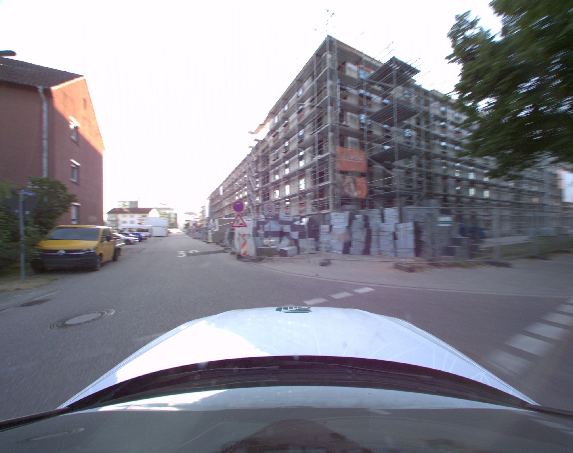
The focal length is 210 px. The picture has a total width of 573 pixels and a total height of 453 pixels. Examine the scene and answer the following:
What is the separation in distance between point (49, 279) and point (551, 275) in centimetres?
1681

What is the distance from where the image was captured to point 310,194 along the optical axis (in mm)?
18831

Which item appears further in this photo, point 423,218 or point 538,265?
point 423,218

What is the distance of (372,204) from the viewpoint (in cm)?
1862

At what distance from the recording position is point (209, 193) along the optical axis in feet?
217

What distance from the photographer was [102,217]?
770 inches

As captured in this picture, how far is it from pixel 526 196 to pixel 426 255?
3982cm

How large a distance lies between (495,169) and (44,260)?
66.8ft

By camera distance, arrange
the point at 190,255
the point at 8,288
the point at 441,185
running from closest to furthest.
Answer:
the point at 8,288
the point at 190,255
the point at 441,185

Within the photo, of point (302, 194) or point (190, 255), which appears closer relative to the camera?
point (190, 255)

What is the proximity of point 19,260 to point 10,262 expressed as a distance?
0.50 m

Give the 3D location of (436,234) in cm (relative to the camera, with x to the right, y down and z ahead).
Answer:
(840, 55, 1234)

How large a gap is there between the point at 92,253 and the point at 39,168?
7520 millimetres

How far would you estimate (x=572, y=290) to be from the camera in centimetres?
496

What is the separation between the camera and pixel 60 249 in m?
8.37

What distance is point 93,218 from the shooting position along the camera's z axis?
57.2 feet

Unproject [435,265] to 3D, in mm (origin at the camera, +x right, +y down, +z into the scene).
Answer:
(4831, 1318, 7164)

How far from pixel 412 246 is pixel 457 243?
384cm

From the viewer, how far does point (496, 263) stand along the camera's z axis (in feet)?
24.0

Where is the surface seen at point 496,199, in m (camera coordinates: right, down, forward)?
(28.93, -3.55, 30.14)

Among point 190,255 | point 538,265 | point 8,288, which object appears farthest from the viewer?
point 190,255

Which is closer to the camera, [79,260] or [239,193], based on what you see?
[79,260]

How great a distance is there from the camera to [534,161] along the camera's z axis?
11.2 meters
